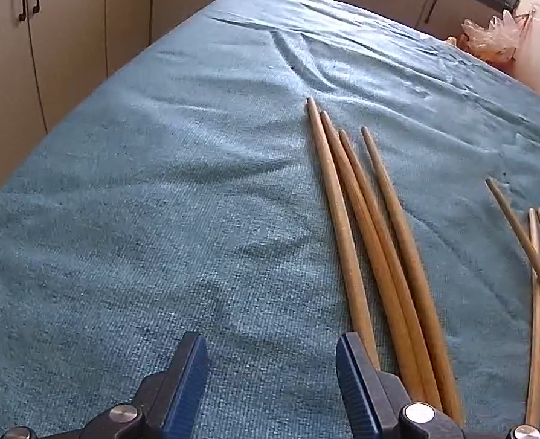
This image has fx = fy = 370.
Depth reading at pixel (x=59, y=325)?
Answer: around 4.6 inches
From where the camera is, is pixel (x=75, y=330) the more distant one compared to the blue towel at pixel (x=154, y=218)?
Answer: nope
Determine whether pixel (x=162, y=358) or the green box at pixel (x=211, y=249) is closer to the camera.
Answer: I don't see the green box anywhere in the frame.
